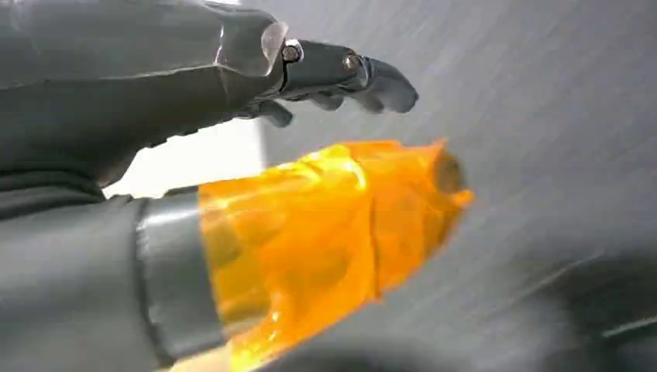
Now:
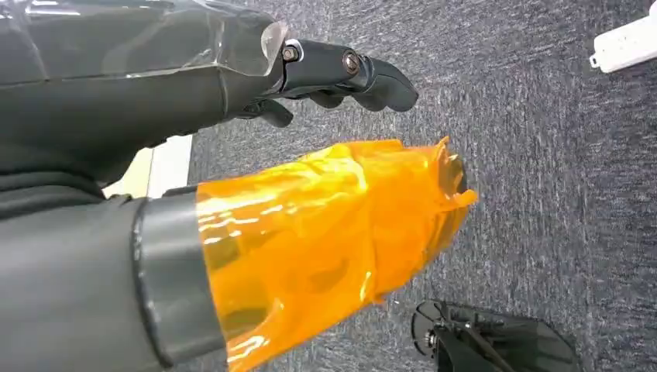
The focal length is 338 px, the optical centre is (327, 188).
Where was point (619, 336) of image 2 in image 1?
out of view
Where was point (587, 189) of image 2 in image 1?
out of view
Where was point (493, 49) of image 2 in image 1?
out of view
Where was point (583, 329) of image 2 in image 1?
out of view
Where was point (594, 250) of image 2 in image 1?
out of view
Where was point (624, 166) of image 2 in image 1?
out of view
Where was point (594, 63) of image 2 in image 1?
out of view
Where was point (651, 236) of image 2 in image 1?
out of view
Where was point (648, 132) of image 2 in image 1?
out of view
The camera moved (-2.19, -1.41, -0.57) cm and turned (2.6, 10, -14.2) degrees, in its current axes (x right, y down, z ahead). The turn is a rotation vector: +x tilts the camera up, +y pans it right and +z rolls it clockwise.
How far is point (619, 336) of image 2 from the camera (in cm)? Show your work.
Same point in image 1: out of view, so can't triangulate
Estimated depth: about 42.2 cm
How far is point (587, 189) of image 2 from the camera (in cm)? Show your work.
Same point in image 1: out of view, so can't triangulate
Estimated depth: about 45.8 cm
